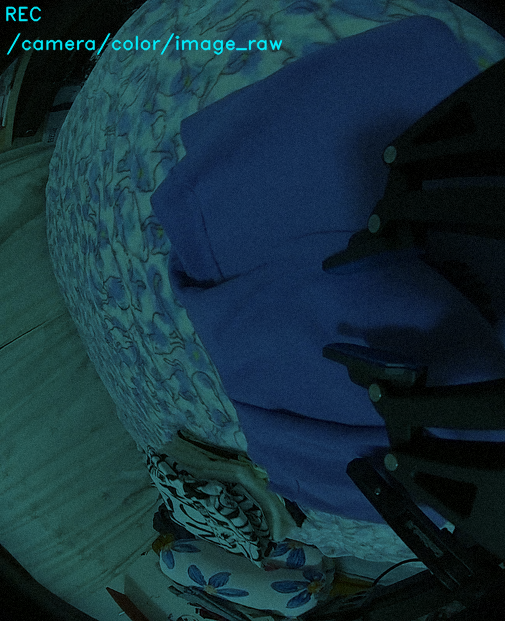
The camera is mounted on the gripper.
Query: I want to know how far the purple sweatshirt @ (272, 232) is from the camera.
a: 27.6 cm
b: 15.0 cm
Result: b
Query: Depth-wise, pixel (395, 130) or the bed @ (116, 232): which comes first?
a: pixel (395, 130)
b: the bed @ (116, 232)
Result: a
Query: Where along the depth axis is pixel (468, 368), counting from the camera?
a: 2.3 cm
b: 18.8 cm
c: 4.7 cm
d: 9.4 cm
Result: d
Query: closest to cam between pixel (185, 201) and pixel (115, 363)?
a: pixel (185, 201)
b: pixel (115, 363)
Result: a
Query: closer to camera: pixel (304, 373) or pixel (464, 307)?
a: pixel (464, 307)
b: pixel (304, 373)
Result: a
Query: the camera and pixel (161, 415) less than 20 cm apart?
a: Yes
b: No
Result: b
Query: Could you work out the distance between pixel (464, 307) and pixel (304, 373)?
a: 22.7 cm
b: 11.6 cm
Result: b
